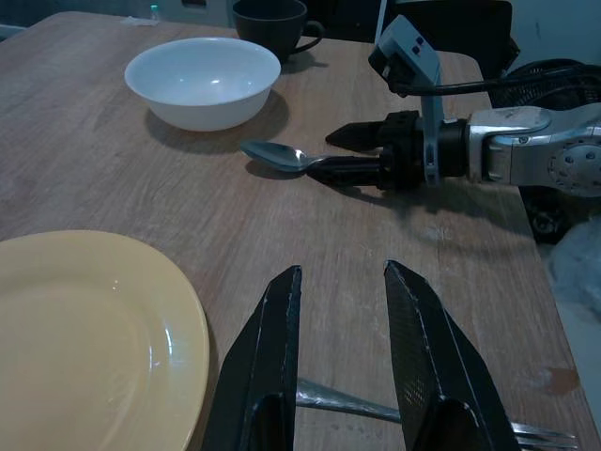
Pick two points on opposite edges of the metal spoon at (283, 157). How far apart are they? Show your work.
Actual span ≈ 6.7 cm
Edge pixels: (241, 147), (311, 164)
Apparent span = √((311 - 241)² + (164 - 147)²) = 72 px
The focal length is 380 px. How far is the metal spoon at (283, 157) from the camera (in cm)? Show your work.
Distance from the camera = focal length · actual span / apparent span = 380 · 6.7 / 72 = 35.4 cm
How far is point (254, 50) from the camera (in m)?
0.43
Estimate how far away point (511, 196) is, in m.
0.35
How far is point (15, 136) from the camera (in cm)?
37.4
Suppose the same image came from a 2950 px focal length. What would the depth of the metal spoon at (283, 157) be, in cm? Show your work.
Distance from the camera = focal length · actual span / apparent span = 2950 · 6.7 / 72 = 274.5 cm
